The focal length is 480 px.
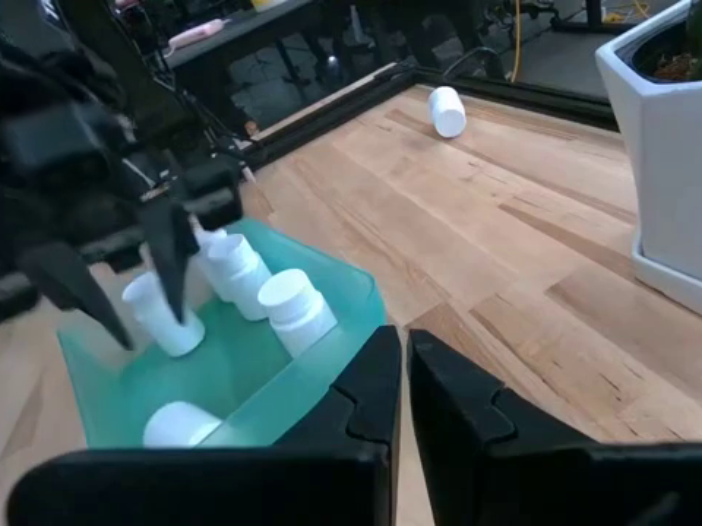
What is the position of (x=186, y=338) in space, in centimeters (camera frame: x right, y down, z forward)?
(-14.3, 6.5, 41.2)

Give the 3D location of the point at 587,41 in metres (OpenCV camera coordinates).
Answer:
(1.518, -1.425, 2.965)

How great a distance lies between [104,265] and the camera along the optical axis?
0.67 metres

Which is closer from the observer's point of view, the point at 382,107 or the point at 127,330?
the point at 127,330

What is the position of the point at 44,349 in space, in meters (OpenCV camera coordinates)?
(-0.344, 0.098, 0.534)

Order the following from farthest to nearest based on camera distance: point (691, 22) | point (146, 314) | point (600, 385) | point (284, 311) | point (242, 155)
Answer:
point (242, 155) > point (146, 314) > point (284, 311) > point (600, 385) > point (691, 22)

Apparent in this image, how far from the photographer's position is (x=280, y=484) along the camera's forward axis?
3.4 cm

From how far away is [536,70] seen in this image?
2.90m

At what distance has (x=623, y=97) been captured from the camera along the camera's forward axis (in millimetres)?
225

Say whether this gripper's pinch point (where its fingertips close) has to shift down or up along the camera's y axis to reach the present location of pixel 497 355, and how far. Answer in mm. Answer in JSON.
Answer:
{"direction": "down", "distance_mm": 38}

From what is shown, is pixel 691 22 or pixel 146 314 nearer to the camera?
pixel 691 22

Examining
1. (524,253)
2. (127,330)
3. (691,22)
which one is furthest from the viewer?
(127,330)

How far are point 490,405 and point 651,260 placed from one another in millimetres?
256

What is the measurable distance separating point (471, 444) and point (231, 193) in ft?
1.03

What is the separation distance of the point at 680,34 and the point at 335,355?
257 mm

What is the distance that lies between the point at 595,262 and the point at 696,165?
121 mm

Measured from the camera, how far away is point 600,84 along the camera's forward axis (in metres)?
2.40

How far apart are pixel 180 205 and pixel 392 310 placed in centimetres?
16.9

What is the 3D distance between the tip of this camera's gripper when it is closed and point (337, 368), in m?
0.17

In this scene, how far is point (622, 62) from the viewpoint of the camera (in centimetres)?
23.6

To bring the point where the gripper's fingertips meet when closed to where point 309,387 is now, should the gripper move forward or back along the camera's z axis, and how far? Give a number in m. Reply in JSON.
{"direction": "forward", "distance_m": 0.155}

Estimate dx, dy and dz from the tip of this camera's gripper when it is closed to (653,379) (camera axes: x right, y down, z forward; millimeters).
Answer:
(143, 41, 129)

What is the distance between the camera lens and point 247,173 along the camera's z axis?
72.1 cm

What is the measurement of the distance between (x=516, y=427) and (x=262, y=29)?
123.8 cm

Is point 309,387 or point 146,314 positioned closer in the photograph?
point 309,387

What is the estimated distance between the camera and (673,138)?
0.20 meters

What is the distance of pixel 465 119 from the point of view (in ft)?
1.94
